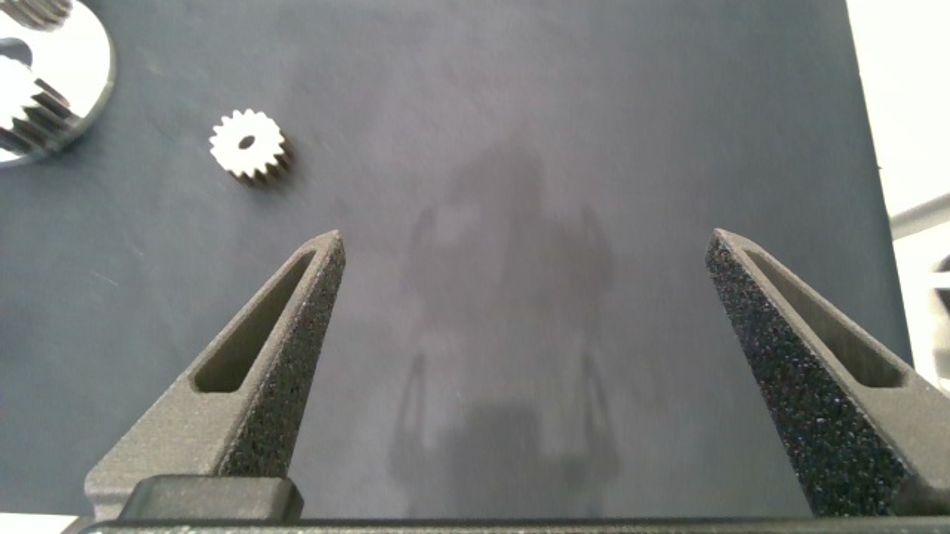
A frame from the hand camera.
<question>I'm wondering whether the smaller gear at (253, 155) is less wide than 9 cm. Write 1 for yes and 0 for no.</question>
<answer>1</answer>
